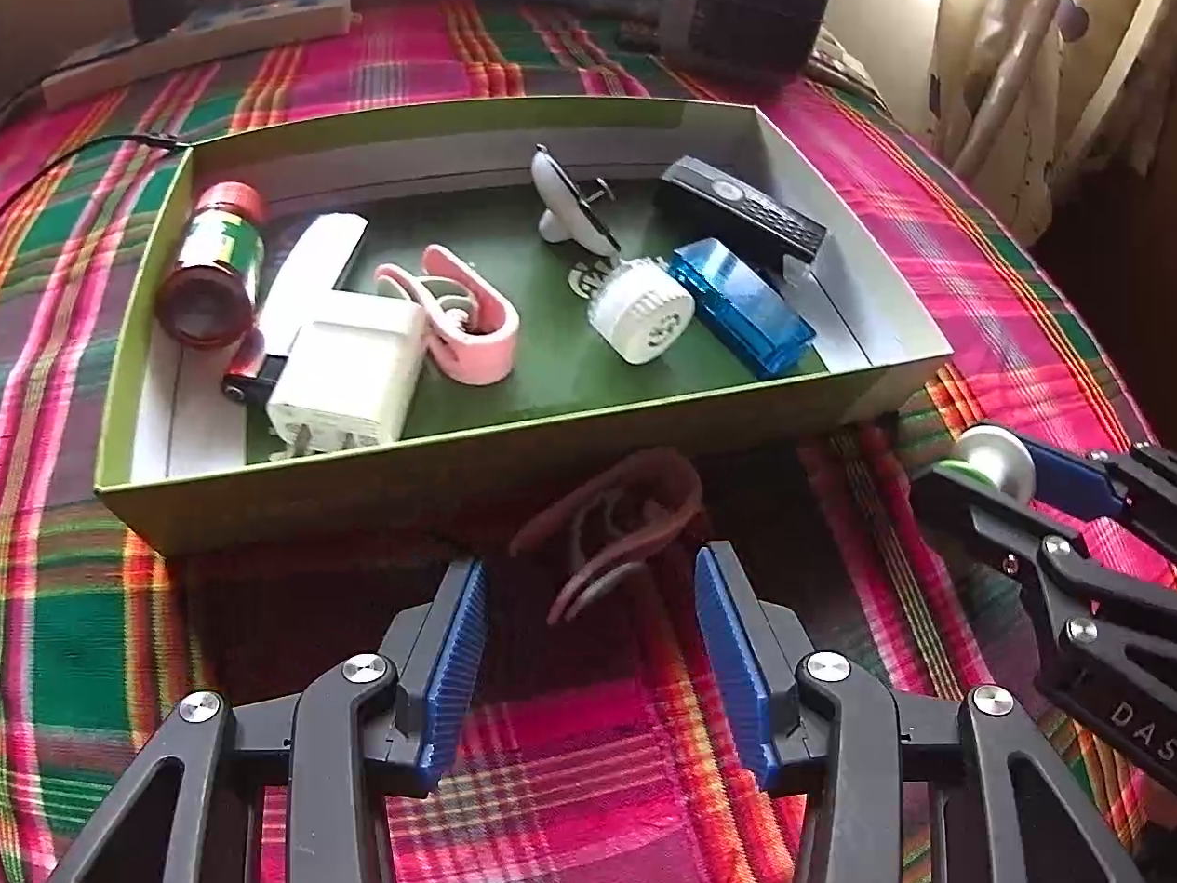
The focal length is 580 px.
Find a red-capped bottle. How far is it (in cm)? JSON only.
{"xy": [215, 262], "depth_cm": 13.0}
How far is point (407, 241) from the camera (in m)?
0.190
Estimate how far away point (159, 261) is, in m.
0.134
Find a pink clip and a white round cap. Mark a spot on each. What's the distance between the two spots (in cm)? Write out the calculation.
Pink clip: at (676, 498), depth: about 13.7 cm
White round cap: at (648, 314), depth: about 15.6 cm
Difference across the image: about 4.8 cm
Depth difference = 15.6 - 13.7 = 1.9 cm
Total distance = sqrt(difference across the image^2 + depth difference^2) = sqrt(4.8^2 + 1.9^2) = 5.2 cm
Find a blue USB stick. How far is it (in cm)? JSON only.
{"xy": [745, 304], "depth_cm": 17.9}
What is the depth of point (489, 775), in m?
0.106
